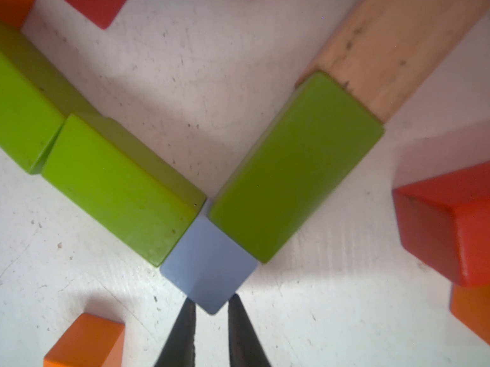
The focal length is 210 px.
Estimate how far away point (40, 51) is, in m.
0.101
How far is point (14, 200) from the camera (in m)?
0.125
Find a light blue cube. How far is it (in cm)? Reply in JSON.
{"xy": [208, 261], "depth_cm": 8.5}
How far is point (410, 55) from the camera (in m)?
0.065
